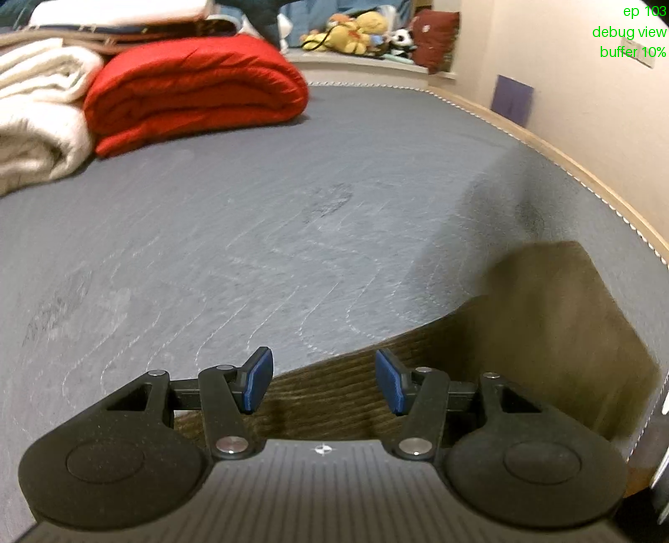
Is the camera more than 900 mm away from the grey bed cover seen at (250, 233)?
no
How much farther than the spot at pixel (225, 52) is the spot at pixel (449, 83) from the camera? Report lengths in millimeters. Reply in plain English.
Close to 819 mm.
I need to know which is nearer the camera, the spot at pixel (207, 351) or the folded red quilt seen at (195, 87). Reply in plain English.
The closer one is the spot at pixel (207, 351).
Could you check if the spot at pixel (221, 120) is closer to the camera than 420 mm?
no
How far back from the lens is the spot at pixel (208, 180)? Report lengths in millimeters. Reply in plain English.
About 517 mm from the camera.
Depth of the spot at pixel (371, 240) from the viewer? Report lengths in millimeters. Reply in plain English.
It's about 425 mm away.
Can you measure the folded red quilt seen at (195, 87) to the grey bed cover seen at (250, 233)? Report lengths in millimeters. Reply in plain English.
454 mm
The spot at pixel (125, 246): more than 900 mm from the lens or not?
no
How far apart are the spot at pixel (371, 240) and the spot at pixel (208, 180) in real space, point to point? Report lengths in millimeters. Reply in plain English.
About 315 mm apart.
